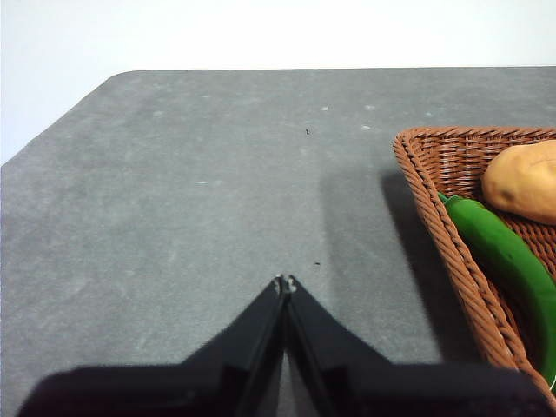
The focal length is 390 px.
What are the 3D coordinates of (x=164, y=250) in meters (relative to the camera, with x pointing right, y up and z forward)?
(-0.095, -0.033, 0.314)

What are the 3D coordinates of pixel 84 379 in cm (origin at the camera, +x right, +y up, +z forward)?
(-2.8, -2.4, 5.5)

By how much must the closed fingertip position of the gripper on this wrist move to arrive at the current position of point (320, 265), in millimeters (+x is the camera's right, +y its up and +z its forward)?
(27, -16, 168)

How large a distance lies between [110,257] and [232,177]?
0.146 m

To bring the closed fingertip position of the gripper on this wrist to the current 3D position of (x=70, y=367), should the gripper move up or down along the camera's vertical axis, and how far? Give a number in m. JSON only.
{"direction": "down", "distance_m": 0.066}

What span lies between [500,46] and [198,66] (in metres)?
0.547

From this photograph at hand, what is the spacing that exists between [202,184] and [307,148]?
0.135 meters

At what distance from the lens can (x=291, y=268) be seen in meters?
0.297

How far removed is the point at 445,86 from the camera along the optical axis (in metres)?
0.633

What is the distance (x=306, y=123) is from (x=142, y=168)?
214 millimetres

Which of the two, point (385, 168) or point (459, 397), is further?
point (385, 168)

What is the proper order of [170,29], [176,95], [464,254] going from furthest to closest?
1. [170,29]
2. [176,95]
3. [464,254]

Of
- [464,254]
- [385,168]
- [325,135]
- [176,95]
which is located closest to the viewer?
[464,254]

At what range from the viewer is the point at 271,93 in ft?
2.024

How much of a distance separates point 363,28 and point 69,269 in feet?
2.005

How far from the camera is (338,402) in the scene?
60 mm

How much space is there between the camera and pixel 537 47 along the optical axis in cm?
71.7

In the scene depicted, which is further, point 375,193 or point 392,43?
point 392,43

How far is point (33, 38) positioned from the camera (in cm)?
68.8

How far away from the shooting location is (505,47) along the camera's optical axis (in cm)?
71.5

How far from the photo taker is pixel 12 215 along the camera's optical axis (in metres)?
0.357

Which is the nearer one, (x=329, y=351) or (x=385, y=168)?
(x=329, y=351)

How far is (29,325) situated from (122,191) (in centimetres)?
16.0

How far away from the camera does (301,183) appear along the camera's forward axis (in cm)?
39.7

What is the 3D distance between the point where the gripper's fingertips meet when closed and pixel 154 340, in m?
0.149

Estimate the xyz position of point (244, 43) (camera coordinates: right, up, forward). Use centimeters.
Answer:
(-7.0, 29.4, 70.1)

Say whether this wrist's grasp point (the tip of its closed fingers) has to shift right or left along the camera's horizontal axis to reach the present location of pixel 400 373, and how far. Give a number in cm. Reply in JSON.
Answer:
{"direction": "right", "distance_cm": 1.6}
